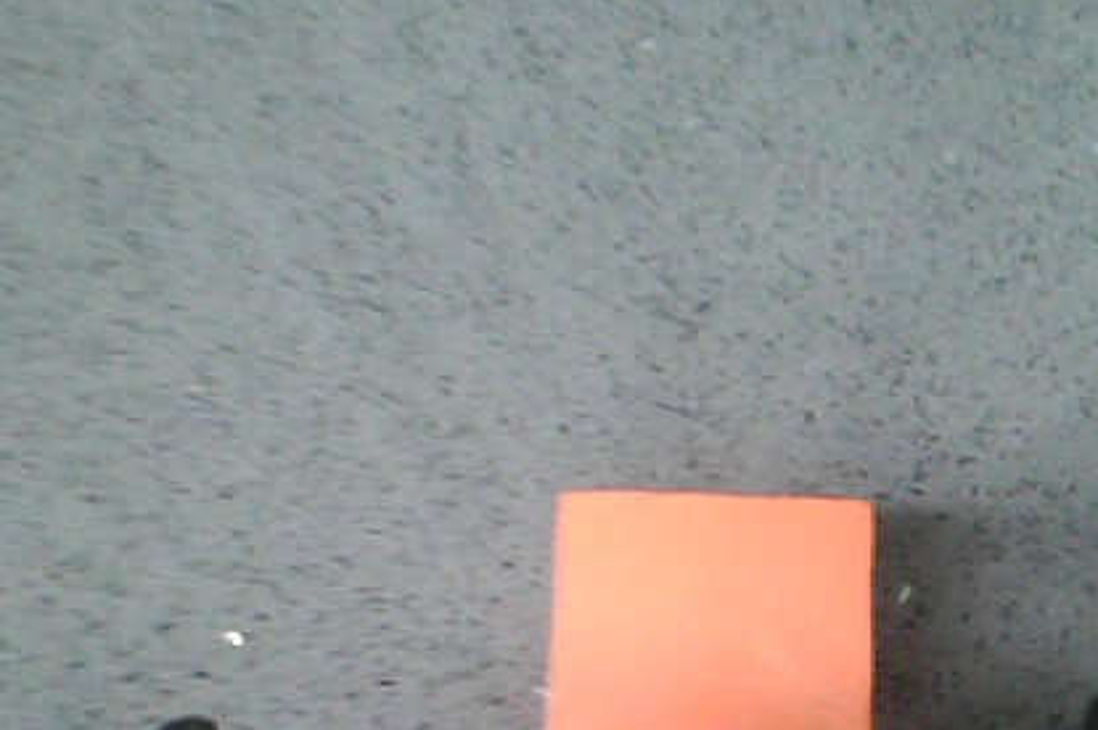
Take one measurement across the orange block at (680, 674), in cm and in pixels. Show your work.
True size: about 5.7 cm
Endpoints: (550, 669), (870, 682)
Apparent size = sqrt((870 - 550)^2 + (682 - 669)^2) = 320 px
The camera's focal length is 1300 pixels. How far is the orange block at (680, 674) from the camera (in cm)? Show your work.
Distance = focal length * true size / apparent size = 1300 * 5.7 / 320 = 23.2 cm
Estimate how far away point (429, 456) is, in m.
0.31
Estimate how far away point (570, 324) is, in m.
0.33
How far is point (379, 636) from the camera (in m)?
0.30
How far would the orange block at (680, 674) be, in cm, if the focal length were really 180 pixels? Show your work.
Distance = focal length * true size / apparent size = 180 * 5.7 / 320 = 3.2 cm
